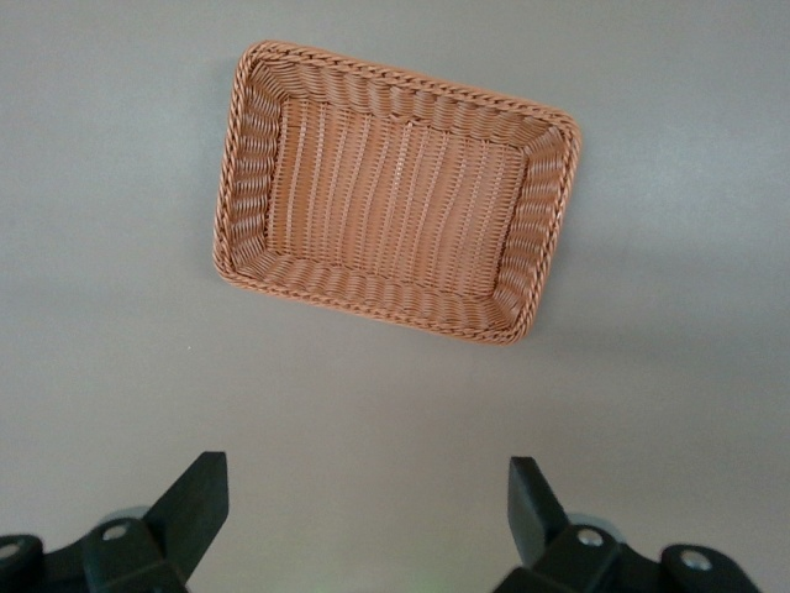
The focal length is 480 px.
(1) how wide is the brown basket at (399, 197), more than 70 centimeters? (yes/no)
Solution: No.
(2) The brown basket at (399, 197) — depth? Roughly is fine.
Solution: Looks like 54 centimeters.
